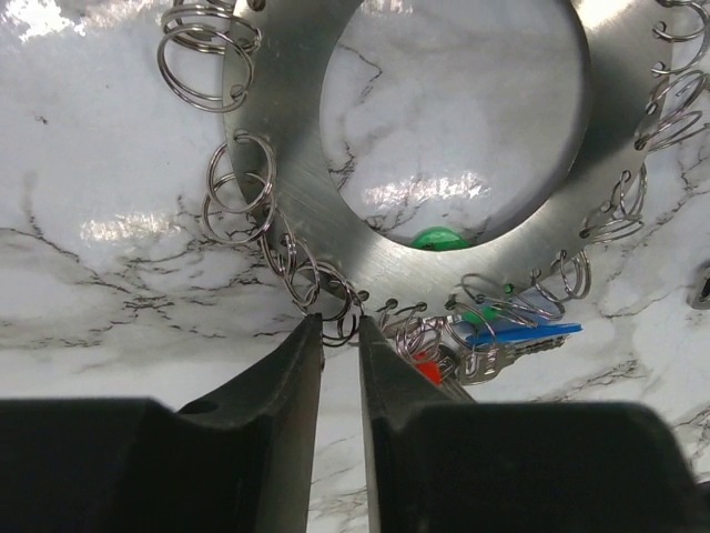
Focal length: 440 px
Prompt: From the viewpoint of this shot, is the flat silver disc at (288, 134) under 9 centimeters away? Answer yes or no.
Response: no

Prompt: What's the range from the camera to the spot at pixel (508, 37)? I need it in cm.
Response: It's 13 centimeters away.

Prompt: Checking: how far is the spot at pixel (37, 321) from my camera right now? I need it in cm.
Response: Around 14 centimeters.

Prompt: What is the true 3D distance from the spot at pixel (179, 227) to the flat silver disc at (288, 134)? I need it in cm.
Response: They're about 4 centimeters apart.

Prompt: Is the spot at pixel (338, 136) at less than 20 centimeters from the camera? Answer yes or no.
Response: yes

